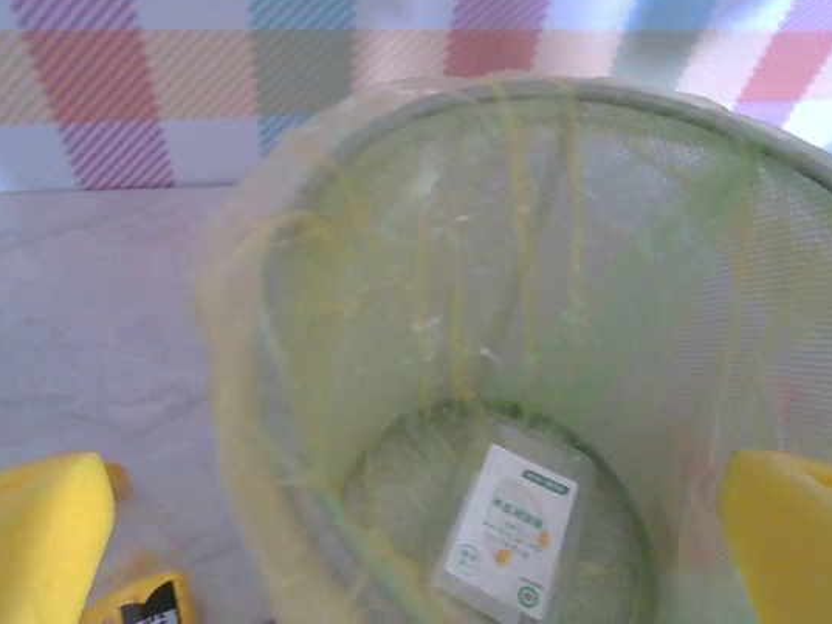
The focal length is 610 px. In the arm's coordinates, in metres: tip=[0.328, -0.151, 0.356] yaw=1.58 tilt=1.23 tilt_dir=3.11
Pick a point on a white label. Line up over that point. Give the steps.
White label: at (508, 550)
Going straight down, the gripper lands at: (378, 599)
Offset right in the image ~ 0.096 m
Offset up in the image ~ 0.087 m
Image right, in the arm's axes = (cos(yaw), sin(yaw)) = (cos(1.58), sin(1.58)) = (-0.009, 1.000)
Image up, in the arm's axes = (-sin(yaw), cos(yaw)) = (-1.000, -0.009)
Move = offset right * image right + offset up * image up = 0.096 * (-0.009, 1.000) + 0.087 * (-1.000, -0.009) = (-0.088, 0.095) m
New position = tip + move = (0.328, -0.151) + (-0.088, 0.095) = (0.240, -0.056) m
Distance to move = sqrt((-0.088)**2 + 0.095**2) = 0.129 m
Lined up before moving (within 0.02 m)? 0.129 >= 0.02, so no
